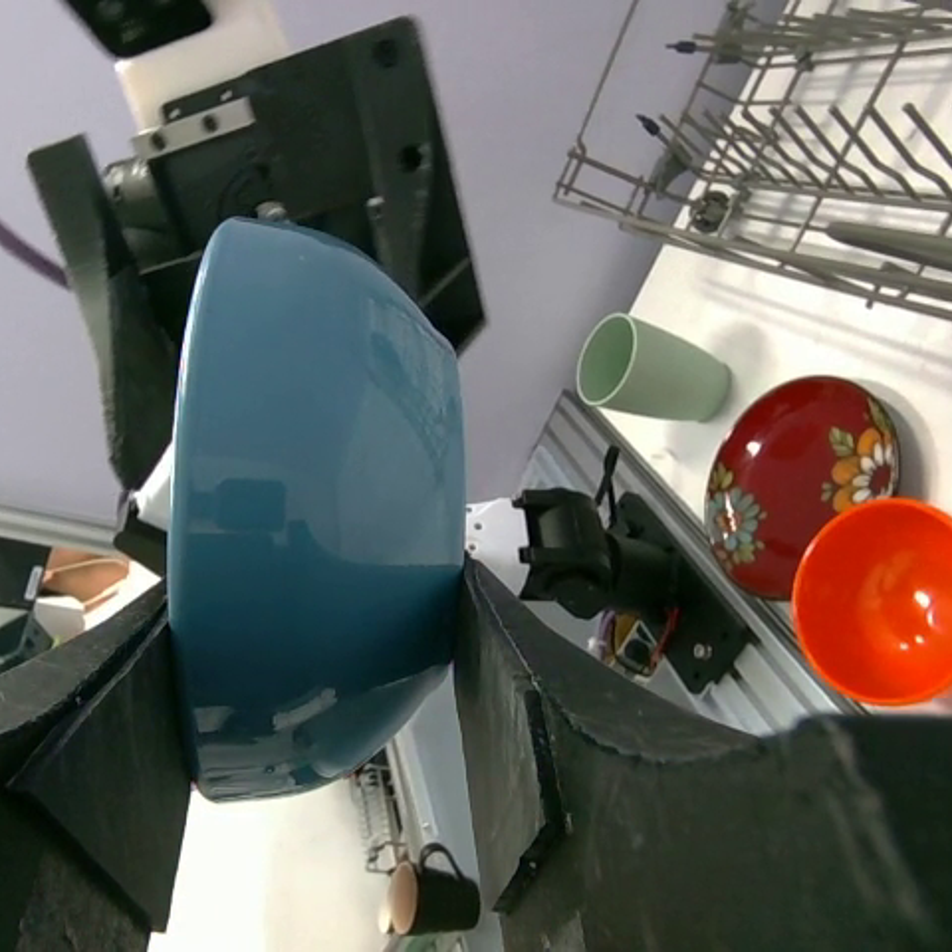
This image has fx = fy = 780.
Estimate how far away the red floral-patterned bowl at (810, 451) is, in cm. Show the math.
Physical size ≈ 15.6 cm
Edges: (716, 555), (873, 398)
Size in the image = √((873 − 716)² + (555 − 398)²) = 222 px
Distance from the camera = focal length × physical size ÷ size in the image = 780 × 15.6 ÷ 222 = 54.8 cm
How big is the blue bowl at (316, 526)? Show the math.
Physical size ≈ 9.7 cm
Edges: (308, 787), (326, 236)
Size in the image = √((326 − 308)² + (787 − 236)²) = 551 px
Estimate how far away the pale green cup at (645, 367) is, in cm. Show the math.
Physical size ≈ 12.2 cm
Edges: (582, 354), (729, 384)
Size in the image = √((729 − 582)² + (384 − 354)²) = 150 px
Distance from the camera = focal length × physical size ÷ size in the image = 780 × 12.2 ÷ 150 = 63.4 cm
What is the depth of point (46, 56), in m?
0.64
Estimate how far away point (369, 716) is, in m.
0.13
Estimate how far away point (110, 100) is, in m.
0.67
